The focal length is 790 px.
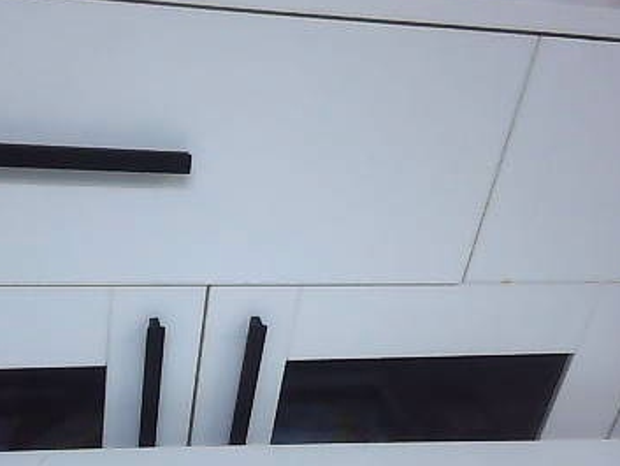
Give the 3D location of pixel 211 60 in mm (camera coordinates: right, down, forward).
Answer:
(-60, -104, 489)

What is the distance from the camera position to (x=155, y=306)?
560mm

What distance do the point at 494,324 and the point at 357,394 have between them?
12.4cm

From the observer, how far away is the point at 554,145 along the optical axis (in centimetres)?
59.0

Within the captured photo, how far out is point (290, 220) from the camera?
558mm

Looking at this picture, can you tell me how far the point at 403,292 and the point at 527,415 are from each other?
20.0 centimetres

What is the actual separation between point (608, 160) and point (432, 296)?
158 mm

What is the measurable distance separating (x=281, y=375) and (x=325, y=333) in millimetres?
49

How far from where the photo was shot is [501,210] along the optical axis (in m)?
0.605

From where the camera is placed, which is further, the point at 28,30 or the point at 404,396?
the point at 404,396

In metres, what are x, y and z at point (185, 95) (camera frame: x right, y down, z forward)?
(-0.077, -0.085, 0.494)

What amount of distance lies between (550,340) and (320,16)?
34.8cm

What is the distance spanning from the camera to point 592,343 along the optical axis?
701 millimetres

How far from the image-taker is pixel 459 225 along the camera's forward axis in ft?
1.974

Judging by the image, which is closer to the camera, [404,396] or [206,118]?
[206,118]

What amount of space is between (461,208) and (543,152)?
6.8cm

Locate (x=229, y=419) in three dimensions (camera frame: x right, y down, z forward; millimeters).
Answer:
(-64, 150, 628)

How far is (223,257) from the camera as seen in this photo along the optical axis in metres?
0.557

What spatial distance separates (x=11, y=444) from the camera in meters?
0.580

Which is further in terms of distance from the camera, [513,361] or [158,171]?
[513,361]

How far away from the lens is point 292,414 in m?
0.647
